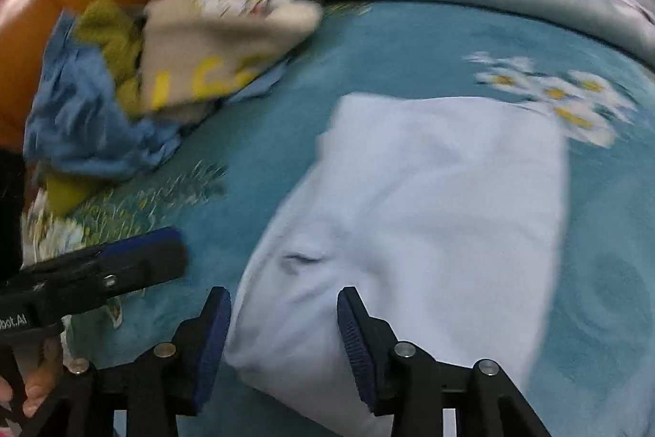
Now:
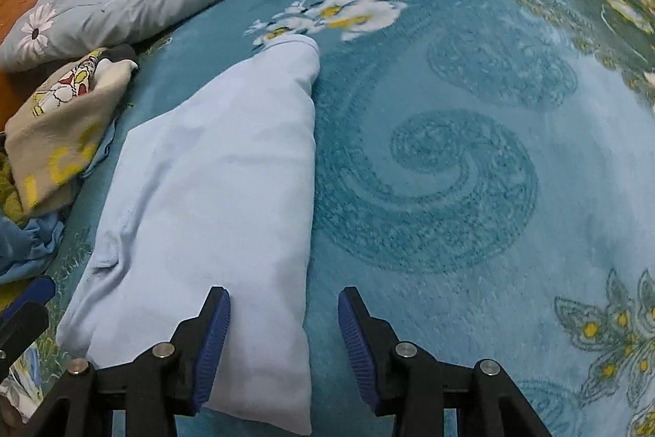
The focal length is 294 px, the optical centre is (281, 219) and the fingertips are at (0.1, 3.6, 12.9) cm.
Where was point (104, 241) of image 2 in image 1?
[319, 226]
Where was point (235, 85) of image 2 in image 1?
[490, 125]
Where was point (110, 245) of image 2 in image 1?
[328, 236]
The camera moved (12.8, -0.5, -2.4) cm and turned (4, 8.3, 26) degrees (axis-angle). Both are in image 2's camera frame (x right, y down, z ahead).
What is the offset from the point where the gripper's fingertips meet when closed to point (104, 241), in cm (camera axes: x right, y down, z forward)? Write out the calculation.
Match in image 1: (319, 226)
Lens distortion: too large to triangulate
Depth ≈ 18.3 cm
Right of the camera ≈ -12.7 cm
Down from the camera ≈ 1.6 cm
From the fingertips = (right, down, depth) − fingertips = (-12.7, 1.6, 18.3) − (0.1, 3.6, 12.9) = (-12.8, -2.0, 5.4) cm
Is that point where the fingertips would close? no
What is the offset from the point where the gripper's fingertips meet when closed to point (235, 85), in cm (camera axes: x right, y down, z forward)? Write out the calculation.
Match in image 1: (490, 125)
Lens distortion: too large to triangulate
Depth ≈ 21.5 cm
Right of the camera ≈ -3.7 cm
Down from the camera ≈ -10.6 cm
From the fingertips = (right, down, depth) − fingertips = (-3.7, -10.6, 21.5) − (0.1, 3.6, 12.9) = (-3.8, -14.2, 8.6) cm
Is that point where the fingertips would close? no
